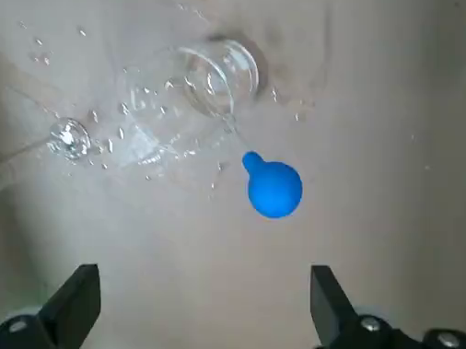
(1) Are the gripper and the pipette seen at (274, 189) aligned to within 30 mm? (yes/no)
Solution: no
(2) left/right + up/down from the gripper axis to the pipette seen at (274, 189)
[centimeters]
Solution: It's 3.6 cm to the right and 2.2 cm up in the gripper's frame.
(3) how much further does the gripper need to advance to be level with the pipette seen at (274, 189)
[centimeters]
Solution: About 5.5 cm along the axis.
